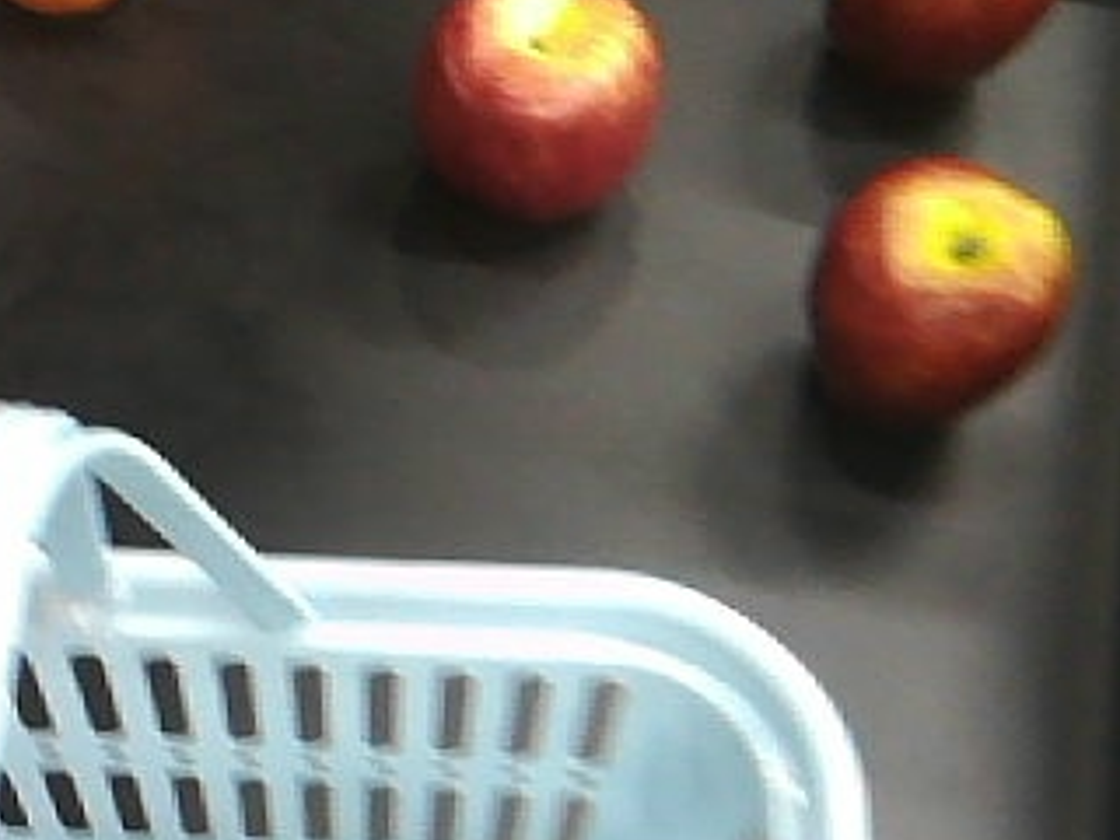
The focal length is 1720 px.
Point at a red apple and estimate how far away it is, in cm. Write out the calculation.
Position in the image: (544, 64)
Edges: (433, 35), (646, 141)
Size in pixels = √((646 − 433)² + (141 − 35)²) = 238 px
True size ≈ 7.7 cm
Depth = focal length × true size ÷ size in pixels = 1720 × 7.7 ÷ 238 = 55.6 cm
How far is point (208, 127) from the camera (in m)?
0.619
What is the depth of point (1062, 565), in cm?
52.5
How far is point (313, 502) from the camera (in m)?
0.546
